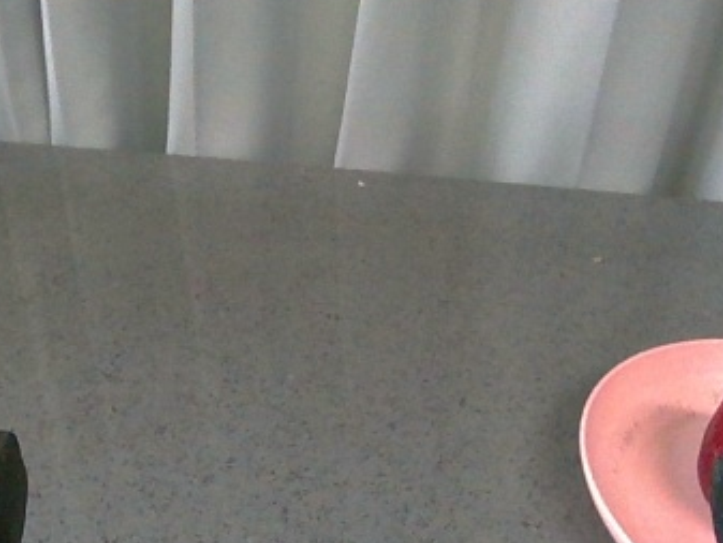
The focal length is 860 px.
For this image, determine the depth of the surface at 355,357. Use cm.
about 52.5 cm

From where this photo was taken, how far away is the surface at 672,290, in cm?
about 61.2 cm

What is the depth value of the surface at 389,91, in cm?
about 71.6 cm

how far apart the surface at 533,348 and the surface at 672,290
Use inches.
about 5.2 in

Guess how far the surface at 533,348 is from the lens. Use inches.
about 21.4 in

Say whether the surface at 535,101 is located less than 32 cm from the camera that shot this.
no

